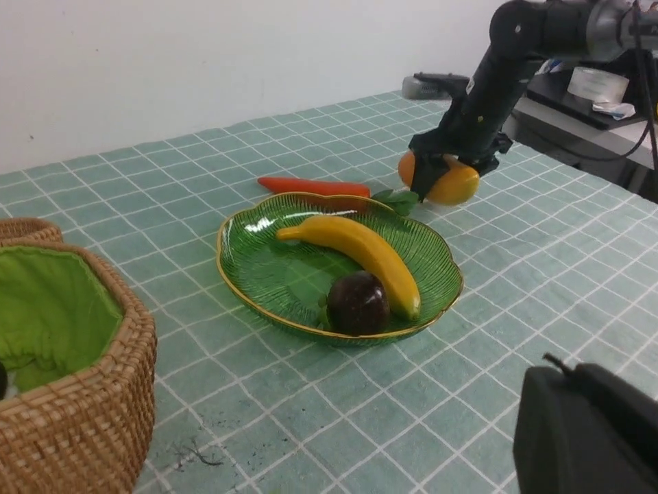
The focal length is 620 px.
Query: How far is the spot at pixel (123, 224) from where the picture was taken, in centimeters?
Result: 65.6 cm
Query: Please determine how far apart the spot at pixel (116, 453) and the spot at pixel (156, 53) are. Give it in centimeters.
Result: 55.2 cm
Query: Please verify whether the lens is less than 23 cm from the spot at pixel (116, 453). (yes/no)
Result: no
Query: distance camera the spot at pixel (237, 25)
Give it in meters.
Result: 0.829 m
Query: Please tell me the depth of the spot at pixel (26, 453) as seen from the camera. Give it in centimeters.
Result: 31.3 cm
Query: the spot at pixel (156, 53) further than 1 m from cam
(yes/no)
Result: no
